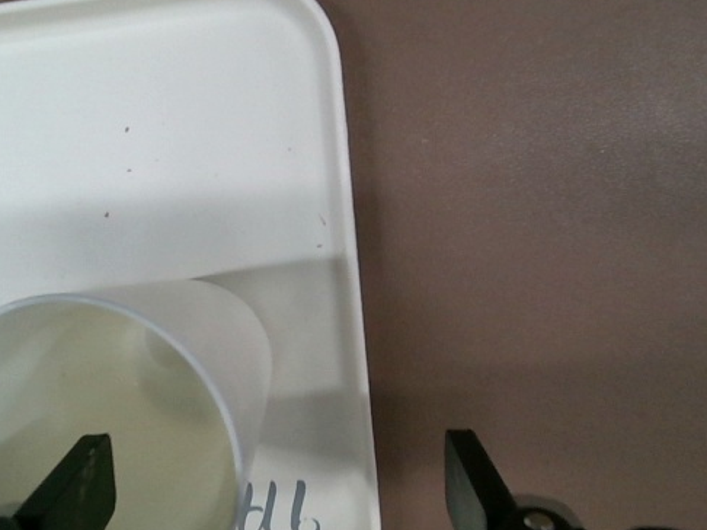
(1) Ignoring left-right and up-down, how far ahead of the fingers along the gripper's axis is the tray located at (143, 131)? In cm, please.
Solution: 4.7cm.
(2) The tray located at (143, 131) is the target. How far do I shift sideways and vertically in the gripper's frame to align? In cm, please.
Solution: Left: 5.0cm, up: 9.2cm.
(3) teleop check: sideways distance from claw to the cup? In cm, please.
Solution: Left: 4.6cm.
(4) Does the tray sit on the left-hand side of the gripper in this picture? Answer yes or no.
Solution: Yes.
